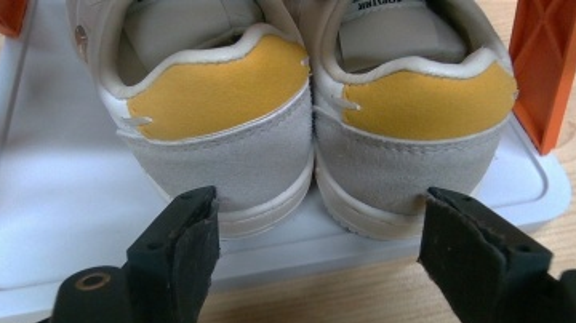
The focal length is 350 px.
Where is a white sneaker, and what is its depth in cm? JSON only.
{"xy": [197, 63], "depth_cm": 7.6}
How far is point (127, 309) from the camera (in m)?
0.055
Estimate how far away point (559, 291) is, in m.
0.062
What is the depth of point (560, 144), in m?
0.174
